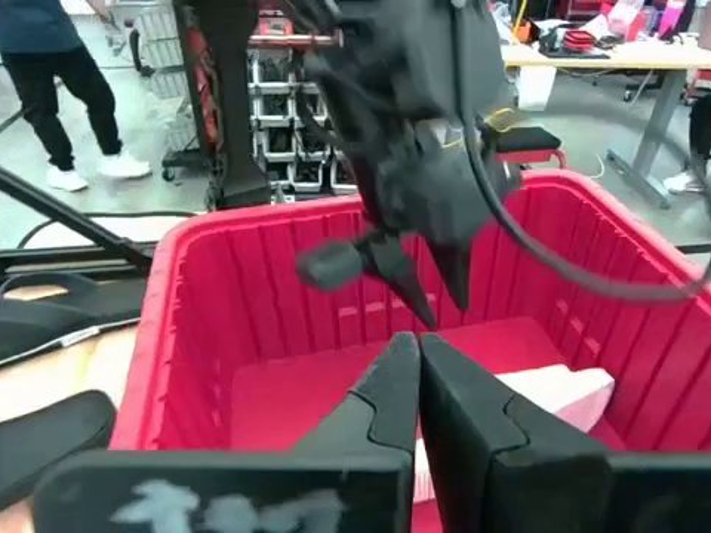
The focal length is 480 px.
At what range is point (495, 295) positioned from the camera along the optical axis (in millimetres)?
589

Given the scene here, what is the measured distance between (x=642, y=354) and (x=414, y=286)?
0.778ft

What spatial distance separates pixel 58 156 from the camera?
8.357 feet

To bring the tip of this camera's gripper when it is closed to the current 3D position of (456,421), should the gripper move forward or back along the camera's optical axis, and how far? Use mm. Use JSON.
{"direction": "back", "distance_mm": 38}

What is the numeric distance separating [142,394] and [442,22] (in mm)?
280

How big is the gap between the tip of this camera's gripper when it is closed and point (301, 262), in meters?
0.225

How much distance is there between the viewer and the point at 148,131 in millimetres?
3234

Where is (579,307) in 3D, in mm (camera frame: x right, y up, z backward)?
(245, -44, -512)

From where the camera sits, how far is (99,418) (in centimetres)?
48.4

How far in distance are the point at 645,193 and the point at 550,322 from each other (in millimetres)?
2673

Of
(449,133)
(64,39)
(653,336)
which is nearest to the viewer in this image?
(449,133)

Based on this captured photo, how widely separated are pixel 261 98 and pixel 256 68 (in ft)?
0.411

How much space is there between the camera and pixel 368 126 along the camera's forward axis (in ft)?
1.015

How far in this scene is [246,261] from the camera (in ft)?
1.615

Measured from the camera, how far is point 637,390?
43.6 cm

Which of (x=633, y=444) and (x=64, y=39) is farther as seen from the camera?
(x=64, y=39)

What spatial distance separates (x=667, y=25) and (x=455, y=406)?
125.35 inches

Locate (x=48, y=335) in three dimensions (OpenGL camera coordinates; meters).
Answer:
(-0.372, -0.083, -0.582)

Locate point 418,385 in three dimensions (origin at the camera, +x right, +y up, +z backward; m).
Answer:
(0.010, -0.019, -0.077)

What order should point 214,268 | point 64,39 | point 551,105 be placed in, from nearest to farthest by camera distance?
1. point 214,268
2. point 64,39
3. point 551,105

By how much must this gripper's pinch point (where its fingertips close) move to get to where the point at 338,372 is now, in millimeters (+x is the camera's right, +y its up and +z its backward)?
(-33, -106, -455)

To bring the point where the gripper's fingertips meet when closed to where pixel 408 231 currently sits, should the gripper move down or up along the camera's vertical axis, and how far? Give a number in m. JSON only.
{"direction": "up", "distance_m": 0.043}

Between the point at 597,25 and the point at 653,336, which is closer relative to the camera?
the point at 653,336

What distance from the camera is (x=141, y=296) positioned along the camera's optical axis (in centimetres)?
66.1

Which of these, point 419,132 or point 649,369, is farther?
point 649,369

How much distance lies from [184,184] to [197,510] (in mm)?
2818

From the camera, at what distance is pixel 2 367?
22.77 inches
